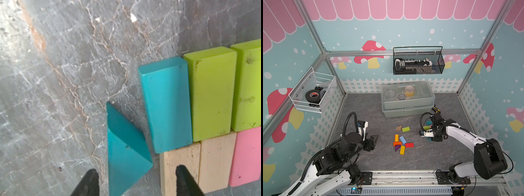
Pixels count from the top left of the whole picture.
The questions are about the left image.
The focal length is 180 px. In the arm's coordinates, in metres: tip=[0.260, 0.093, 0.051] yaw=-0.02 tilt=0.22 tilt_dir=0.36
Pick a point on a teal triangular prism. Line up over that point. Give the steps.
Teal triangular prism: pixel (124, 149)
Where the gripper would land: (131, 164)
Gap right in the picture: about -0.004 m
Gap up in the picture: about 0.012 m
Picture right, in the arm's axes = (cos(yaw), sin(yaw)) = (cos(-0.02), sin(-0.02)) = (1.000, -0.020)
Picture up, in the arm's axes = (-sin(yaw), cos(yaw)) = (0.020, 1.000)
Move = gap right * picture right + gap up * picture up = -0.004 * (1.000, -0.020) + 0.012 * (0.020, 1.000) = (-0.004, 0.012) m
Target = tip + move = (0.260, 0.093) + (-0.004, 0.012) = (0.256, 0.105) m
Distance to move = sqrt((-0.004)^2 + 0.012^2) = 0.013 m
Lined up to begin with (within 0.02 m)? 0.013 < 0.02, so yes
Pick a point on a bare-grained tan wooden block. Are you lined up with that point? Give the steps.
Bare-grained tan wooden block: pixel (216, 162)
Where the gripper would land: (131, 164)
Gap right in the picture: about 0.074 m
Gap up in the picture: about -0.027 m
Picture right, in the arm's axes = (cos(yaw), sin(yaw)) = (cos(-0.02), sin(-0.02)) = (1.000, -0.020)
Picture up, in the arm's axes = (-sin(yaw), cos(yaw)) = (0.020, 1.000)
Move = gap right * picture right + gap up * picture up = 0.074 * (1.000, -0.020) + (-0.027) * (0.020, 1.000) = (0.073, -0.028) m
Target = tip + move = (0.260, 0.093) + (0.073, -0.028) = (0.333, 0.065) m
Distance to move = sqrt(0.073^2 + (-0.028)^2) = 0.078 m
Lined up (within 0.02 m)? 0.078 >= 0.02, so no
